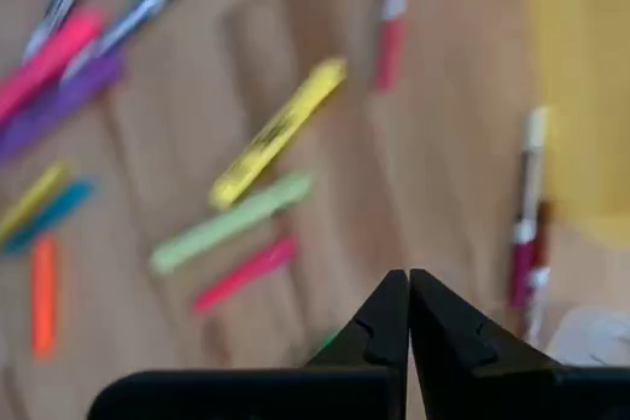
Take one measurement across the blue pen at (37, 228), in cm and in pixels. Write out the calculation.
True size ≈ 8.1 cm
Opposite edges: (9, 254), (89, 182)
Size in pixels = √((89 - 9)² + (254 - 182)²) = 108 px
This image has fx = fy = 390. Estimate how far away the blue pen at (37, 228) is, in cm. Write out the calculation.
Distance from the camera = focal length × true size / size in pixels = 390 × 8.1 / 108 = 29.2 cm
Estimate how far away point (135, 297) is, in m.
0.28
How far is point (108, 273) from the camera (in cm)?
28.1
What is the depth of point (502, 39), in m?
0.26
